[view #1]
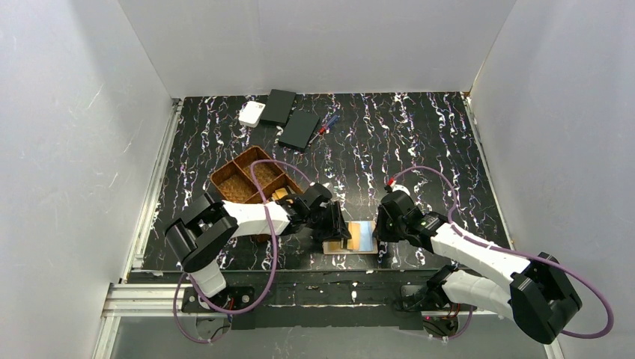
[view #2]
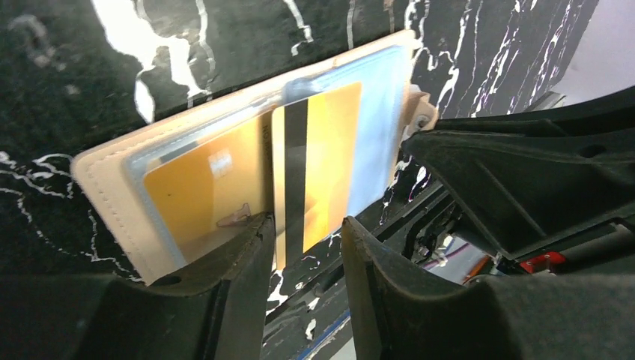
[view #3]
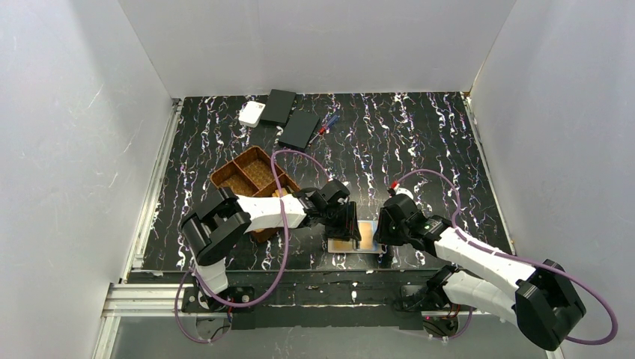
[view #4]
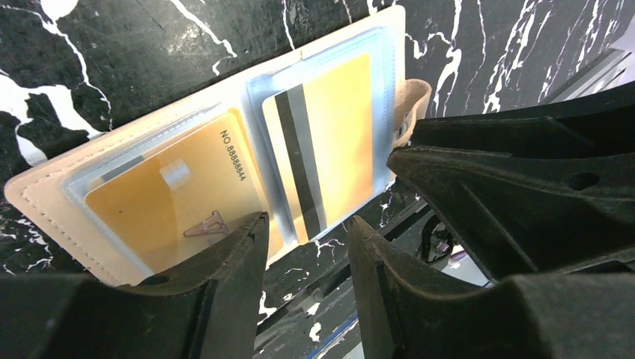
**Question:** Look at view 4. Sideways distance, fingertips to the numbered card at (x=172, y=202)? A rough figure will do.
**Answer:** Approximately 48 millimetres to the left.

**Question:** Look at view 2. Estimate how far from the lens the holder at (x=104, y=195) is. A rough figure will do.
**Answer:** Estimated at 100 millimetres.

